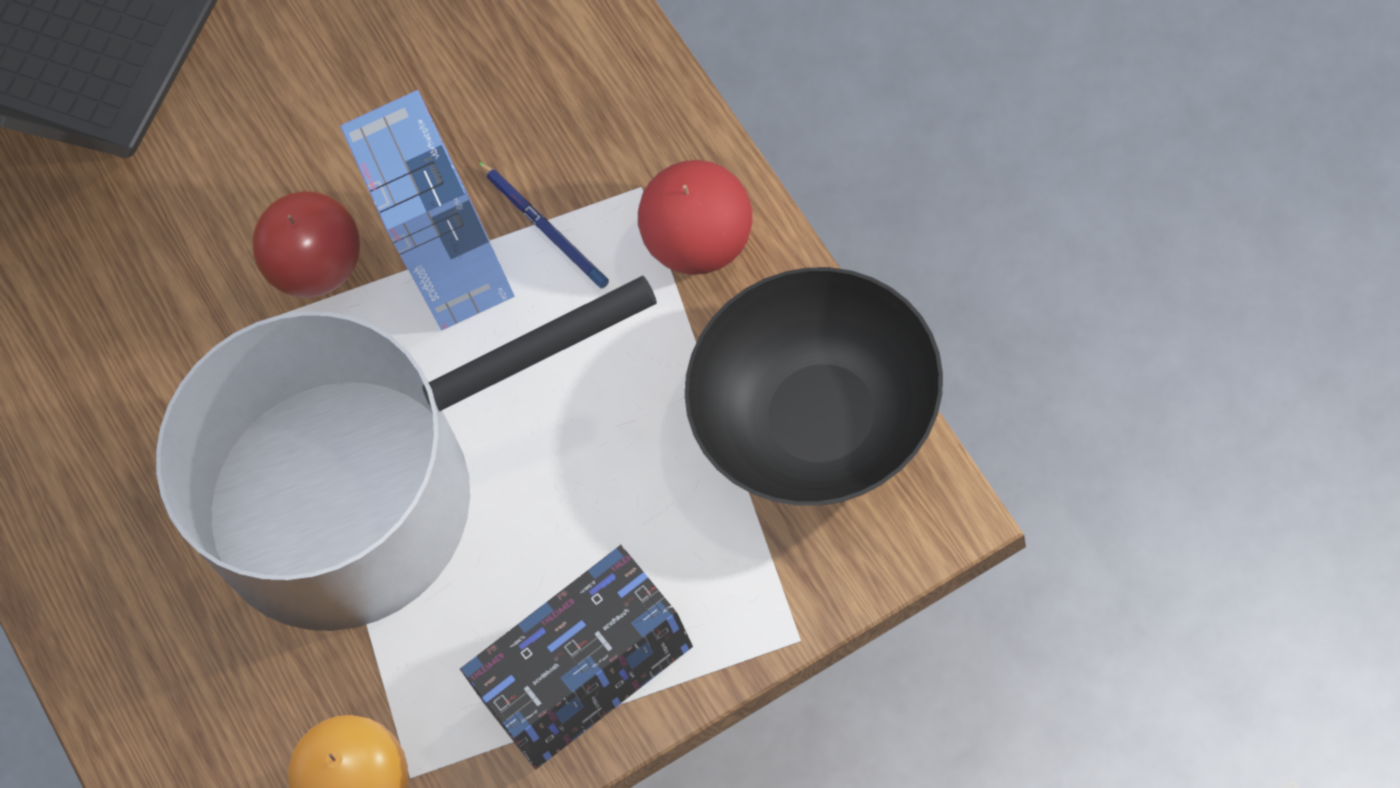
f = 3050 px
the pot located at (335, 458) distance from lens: 2.21 m
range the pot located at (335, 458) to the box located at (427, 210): 0.22 m
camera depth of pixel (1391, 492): 2.93 m
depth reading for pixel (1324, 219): 3.06 m
